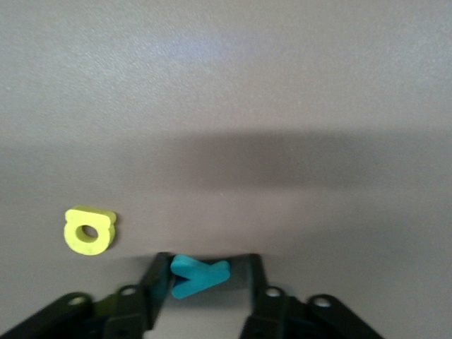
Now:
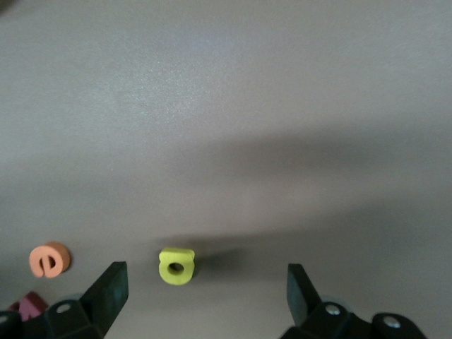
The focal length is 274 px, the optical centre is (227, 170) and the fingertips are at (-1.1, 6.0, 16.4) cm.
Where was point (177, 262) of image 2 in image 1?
[90, 225]
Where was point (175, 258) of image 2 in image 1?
[87, 219]
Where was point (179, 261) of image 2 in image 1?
[92, 224]
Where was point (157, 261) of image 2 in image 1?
[65, 222]
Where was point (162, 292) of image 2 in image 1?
[65, 261]
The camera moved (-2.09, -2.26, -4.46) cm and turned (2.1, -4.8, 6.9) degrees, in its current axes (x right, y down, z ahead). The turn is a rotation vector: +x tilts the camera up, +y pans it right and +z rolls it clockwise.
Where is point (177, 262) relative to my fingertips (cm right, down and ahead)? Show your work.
Match in image 1: (90, 225)
Lens distortion: small
Corrected for the turn = (90, 225) rotated by (-2.1, 4.8, -6.9) degrees = (124, 248)
Parallax in x = 124 - 177 = -53 px
Pixels from centre = 124 - 227 = -103 px
Depth = (focal length * move right - pixels from centre * move ahead) / parallax = (274 * (-2.09) - (-103) * (-4.46)) / (-53) = (-572.66 - 459.38) / (-53) = -1032.04 / (-53) = 19.5 cm
Right of the camera = (x - centre x) * depth / focal length = (177 - 227) * 19.5 / 274 = -3.6 cm
Down from the camera = (y - centre y) * depth / focal length = (262 - 170) * 19.5 / 274 = 6.5 cm
Offset = (right, down, depth) - fingertips = (-3.6, 6.5, 19.5) - (-1.1, 6.0, 16.4) = (-2.5, 0.5, 3.1) cm
Between the fingers? no
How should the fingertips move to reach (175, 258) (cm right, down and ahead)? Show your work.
Match in image 1: (87, 219)
Lens distortion: small
Corrected for the turn = (87, 219) rotated by (-2.1, 4.8, -6.9) degrees = (121, 242)
Parallax in x = 121 - 175 = -54 px
Pixels from centre = 121 - 227 = -106 px
Depth = (focal length * move right - pixels from centre * move ahead) / parallax = (274 * (-2.09) - (-106) * (-4.46)) / (-54) = (-572.66 - 472.76) / (-54) = -1045.42 / (-54) = 19.4 cm
Right of the camera = (x - centre x) * depth / focal length = (175 - 227) * 19.4 / 274 = -3.7 cm
Down from the camera = (y - centre y) * depth / focal length = (258 - 170) * 19.4 / 274 = 6.2 cm
Offset = (right, down, depth) - fingertips = (-3.7, 6.2, 19.4) - (-1.1, 6.0, 16.4) = (-2.6, 0.2, 3.0) cm
Between the fingers? no
